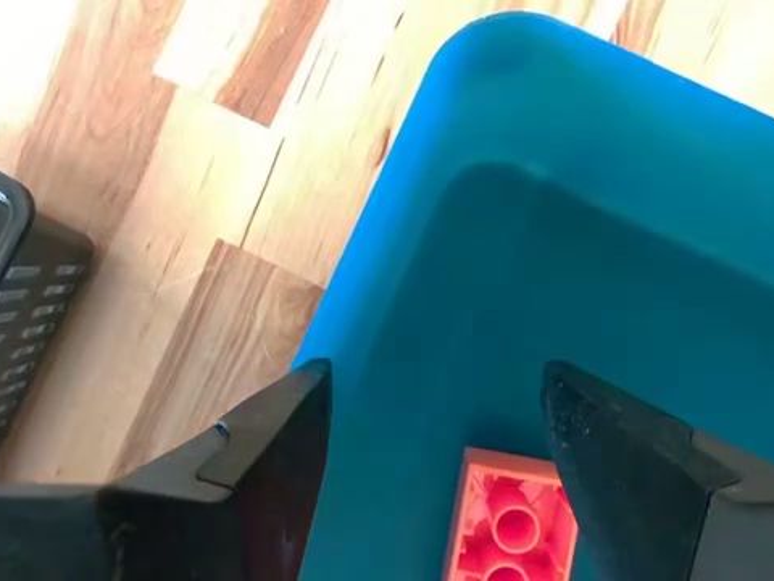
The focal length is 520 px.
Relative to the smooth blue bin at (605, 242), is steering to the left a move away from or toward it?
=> away from
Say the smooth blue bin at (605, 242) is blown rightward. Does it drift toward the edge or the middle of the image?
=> the edge
